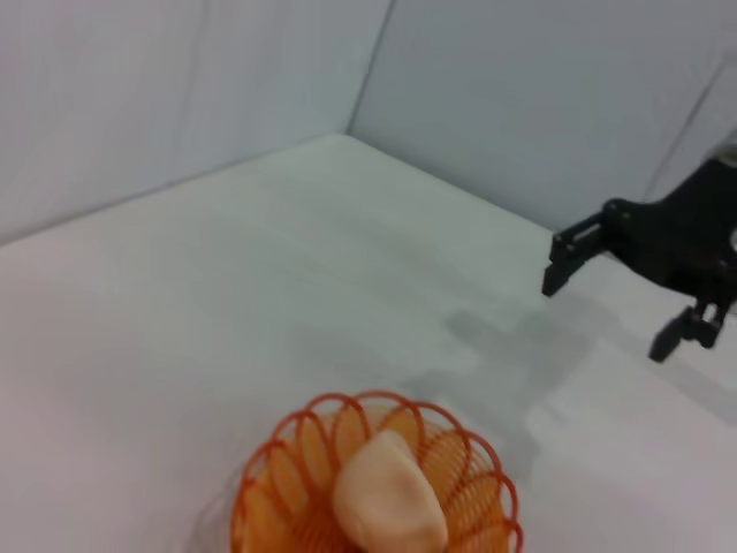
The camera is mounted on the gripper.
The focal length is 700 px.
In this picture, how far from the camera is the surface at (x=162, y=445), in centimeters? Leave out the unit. 39
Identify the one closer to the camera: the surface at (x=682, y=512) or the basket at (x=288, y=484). basket at (x=288, y=484)
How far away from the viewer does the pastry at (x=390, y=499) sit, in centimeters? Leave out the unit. 33
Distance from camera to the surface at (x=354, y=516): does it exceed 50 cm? No.
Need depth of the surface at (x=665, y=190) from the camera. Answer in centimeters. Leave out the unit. 82
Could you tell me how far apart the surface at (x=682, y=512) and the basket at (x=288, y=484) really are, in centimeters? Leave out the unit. 30
